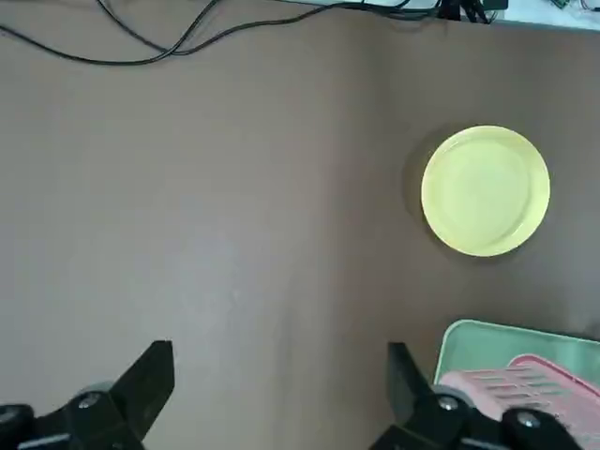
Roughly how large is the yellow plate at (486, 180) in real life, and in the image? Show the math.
Real span ≈ 18.5 cm
Opposite edges: (461, 251), (509, 130)
Span in pixels = √((509 - 461)² + (251 - 130)²) = 130 px
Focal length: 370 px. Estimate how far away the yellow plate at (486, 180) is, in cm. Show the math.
Depth = focal length · real span / span in pixels = 370 · 18.5 / 130 = 52.7 cm
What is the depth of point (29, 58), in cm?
51.5
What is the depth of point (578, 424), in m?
0.212
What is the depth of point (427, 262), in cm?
54.0
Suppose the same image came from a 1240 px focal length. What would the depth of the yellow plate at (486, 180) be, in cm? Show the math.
Depth = focal length · real span / span in pixels = 1240 · 18.5 / 130 = 176.5 cm
